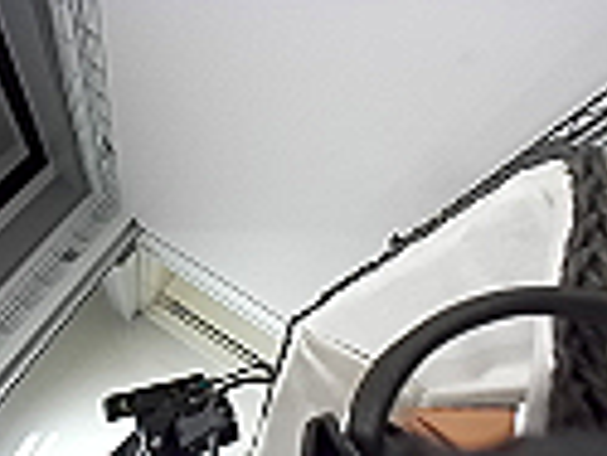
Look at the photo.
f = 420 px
### Estimate depth: point x=225, y=337. Reply in plain English.
Depth: 2.79 m.

### Order point x=177, y=211 and point x=463, y=36 by distance to the camera: which is closest? Reply in plain English.
Point x=463, y=36 is nearer the lens.

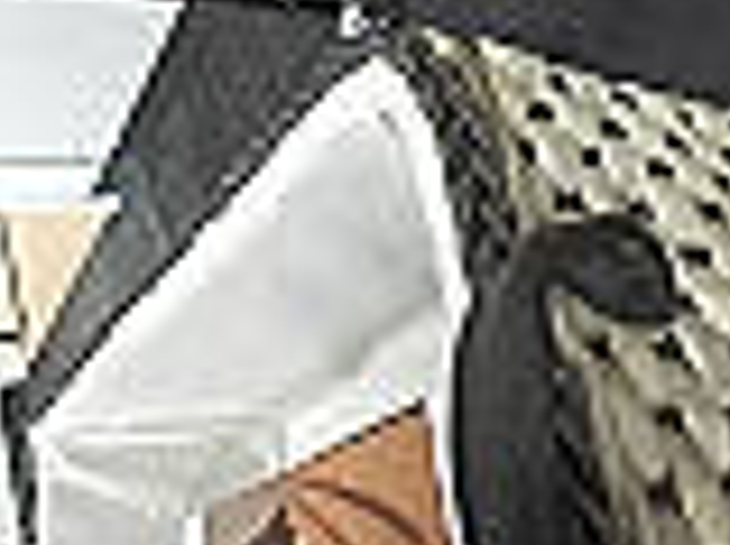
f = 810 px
### Estimate depth: point x=143, y=152. Reply in plain English.
Depth: 2.05 m.

### Order point x=170, y=23 and point x=41, y=318 by distance to the camera: which is closest? Reply in plain English.
Point x=170, y=23 is nearer the lens.

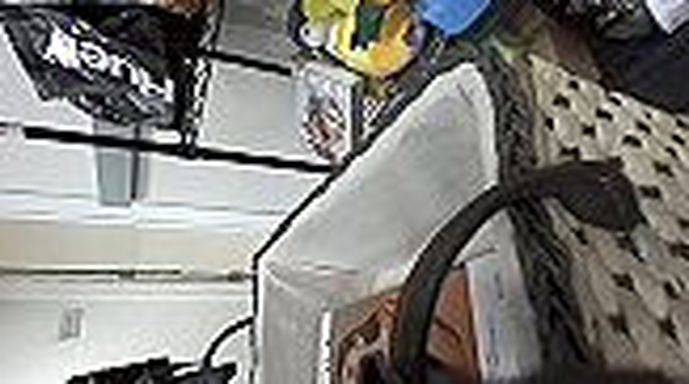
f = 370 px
### Estimate depth: point x=196, y=293. Reply in plain English.
Depth: 2.73 m.

### Order point x=14, y=82 and point x=221, y=217 by distance to the camera: which is closest? Reply in plain English.
Point x=14, y=82 is nearer the lens.

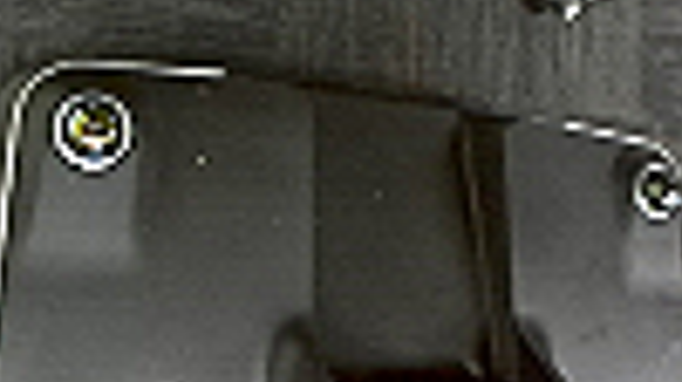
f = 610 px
### Estimate depth: point x=146, y=208. Reply in plain English.
Depth: 0.41 m.

### Order point x=160, y=126 and point x=671, y=262 by distance to the camera: which is closest? Reply in plain English.
Point x=160, y=126 is nearer the lens.

